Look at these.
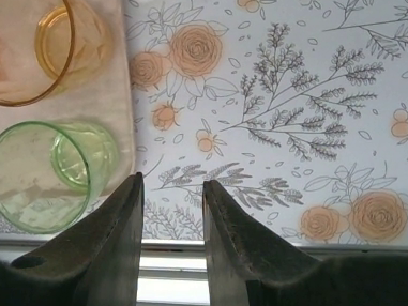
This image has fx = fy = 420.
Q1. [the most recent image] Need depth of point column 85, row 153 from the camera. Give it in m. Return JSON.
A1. {"value_m": 0.256}

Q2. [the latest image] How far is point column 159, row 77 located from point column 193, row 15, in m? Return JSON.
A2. {"value_m": 0.053}

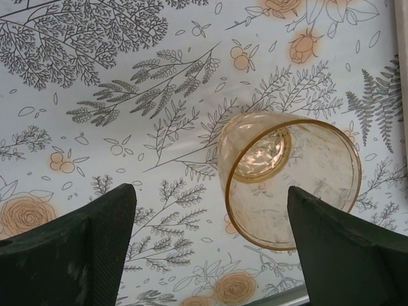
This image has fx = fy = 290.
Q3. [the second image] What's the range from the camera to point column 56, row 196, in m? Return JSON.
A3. {"value_m": 0.212}

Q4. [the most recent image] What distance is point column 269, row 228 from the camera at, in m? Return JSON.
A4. {"value_m": 0.171}

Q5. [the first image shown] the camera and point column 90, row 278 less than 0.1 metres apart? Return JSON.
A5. {"value": true}

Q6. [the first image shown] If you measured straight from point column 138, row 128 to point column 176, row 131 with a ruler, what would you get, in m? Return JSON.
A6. {"value_m": 0.030}

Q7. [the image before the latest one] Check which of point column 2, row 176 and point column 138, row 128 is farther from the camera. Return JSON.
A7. {"value": "point column 138, row 128"}

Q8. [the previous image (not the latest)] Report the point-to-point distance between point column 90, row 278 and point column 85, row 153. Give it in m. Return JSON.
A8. {"value_m": 0.200}

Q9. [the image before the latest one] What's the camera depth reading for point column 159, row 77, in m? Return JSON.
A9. {"value_m": 0.320}

